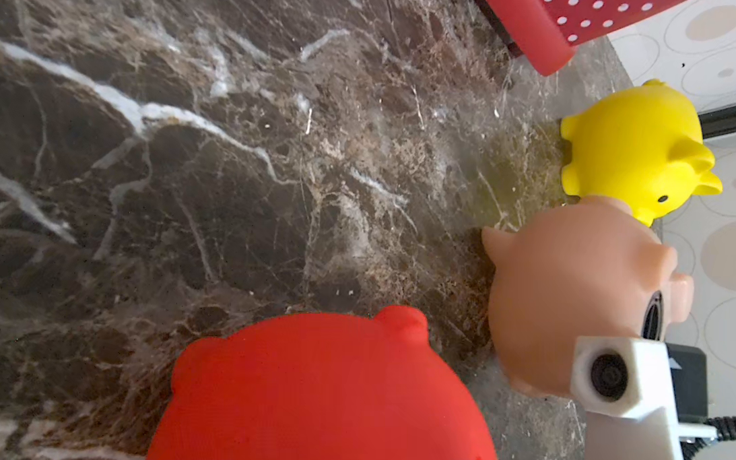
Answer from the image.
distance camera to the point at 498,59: 37.9 centimetres
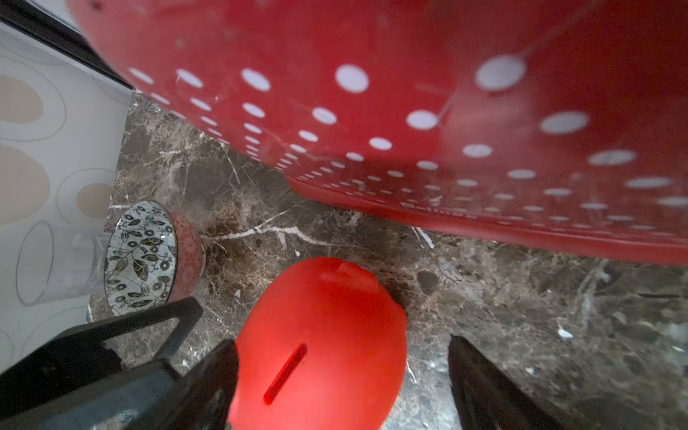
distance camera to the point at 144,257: 28.2 centimetres
